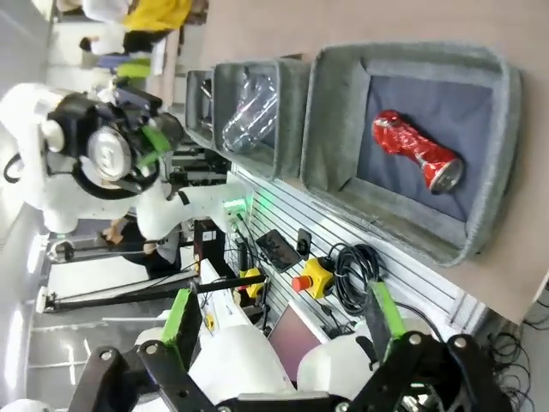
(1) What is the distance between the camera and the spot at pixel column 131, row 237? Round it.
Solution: approximately 3.0 m
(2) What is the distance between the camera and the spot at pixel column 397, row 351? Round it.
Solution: approximately 0.1 m
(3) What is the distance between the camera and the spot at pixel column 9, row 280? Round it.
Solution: approximately 2.5 m
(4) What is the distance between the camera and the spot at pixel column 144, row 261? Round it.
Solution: approximately 3.4 m
